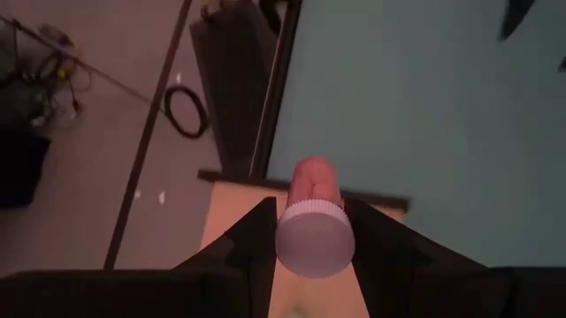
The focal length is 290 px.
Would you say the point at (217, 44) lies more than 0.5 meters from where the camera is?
yes
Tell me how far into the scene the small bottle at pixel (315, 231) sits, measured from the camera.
0.09 meters
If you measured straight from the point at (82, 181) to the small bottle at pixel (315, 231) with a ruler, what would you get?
2.19 meters
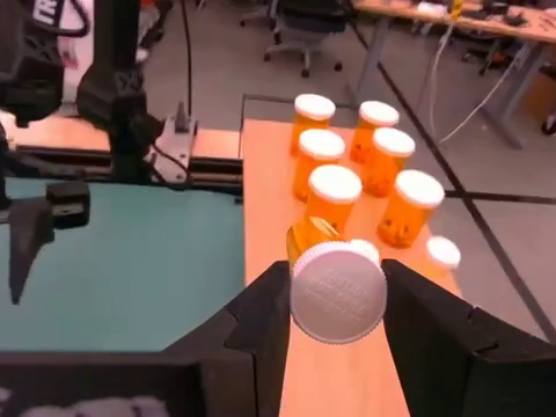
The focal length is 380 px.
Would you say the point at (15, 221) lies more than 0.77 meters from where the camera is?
no
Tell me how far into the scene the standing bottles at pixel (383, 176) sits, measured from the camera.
0.41 meters
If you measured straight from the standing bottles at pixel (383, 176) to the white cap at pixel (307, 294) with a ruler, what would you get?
0.33 meters
